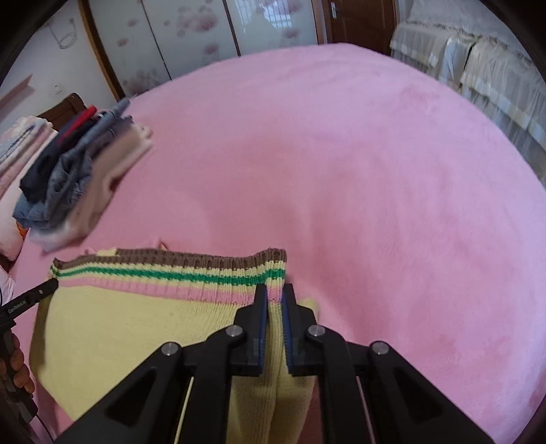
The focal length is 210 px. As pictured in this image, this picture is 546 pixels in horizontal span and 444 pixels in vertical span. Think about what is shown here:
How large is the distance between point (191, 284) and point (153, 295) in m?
0.034

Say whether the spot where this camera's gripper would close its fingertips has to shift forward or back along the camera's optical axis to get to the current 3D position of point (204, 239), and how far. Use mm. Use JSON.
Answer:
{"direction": "forward", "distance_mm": 41}

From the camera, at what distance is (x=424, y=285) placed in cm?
11.2

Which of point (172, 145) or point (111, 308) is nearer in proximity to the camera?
point (111, 308)

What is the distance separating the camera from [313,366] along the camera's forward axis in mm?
64

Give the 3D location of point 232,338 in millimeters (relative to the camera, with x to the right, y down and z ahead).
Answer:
(-16, 39, 72)

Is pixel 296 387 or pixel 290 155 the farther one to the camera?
pixel 290 155

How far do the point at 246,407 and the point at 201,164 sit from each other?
244mm

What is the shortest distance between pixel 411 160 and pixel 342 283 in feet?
0.502

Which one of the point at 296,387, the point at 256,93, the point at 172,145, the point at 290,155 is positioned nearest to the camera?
the point at 296,387

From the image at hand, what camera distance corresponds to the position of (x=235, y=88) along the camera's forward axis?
1.359ft

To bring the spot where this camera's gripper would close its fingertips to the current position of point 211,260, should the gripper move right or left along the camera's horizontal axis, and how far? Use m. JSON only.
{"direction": "left", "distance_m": 0.044}

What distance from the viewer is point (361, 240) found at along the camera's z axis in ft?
0.465

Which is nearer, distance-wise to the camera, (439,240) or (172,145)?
(439,240)

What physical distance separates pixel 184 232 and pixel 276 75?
19.14 inches

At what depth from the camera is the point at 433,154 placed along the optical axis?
173 mm

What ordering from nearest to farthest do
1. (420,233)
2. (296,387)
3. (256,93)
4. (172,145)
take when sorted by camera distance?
1. (296,387)
2. (420,233)
3. (172,145)
4. (256,93)

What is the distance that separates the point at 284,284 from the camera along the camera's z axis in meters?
0.119

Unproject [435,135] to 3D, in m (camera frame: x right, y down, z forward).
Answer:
(0.212, -0.131, 0.191)

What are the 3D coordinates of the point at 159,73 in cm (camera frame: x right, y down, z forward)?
(-111.0, -156.6, 134.3)

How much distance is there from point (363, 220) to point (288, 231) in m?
0.059

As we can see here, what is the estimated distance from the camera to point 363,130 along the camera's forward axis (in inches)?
8.43

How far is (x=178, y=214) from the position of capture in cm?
19.3

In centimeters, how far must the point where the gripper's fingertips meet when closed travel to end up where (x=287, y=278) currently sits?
1.5

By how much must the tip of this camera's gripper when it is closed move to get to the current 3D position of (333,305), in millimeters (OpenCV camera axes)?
(36, 7, -6)

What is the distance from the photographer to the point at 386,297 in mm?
116

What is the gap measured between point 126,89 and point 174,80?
1.249 meters
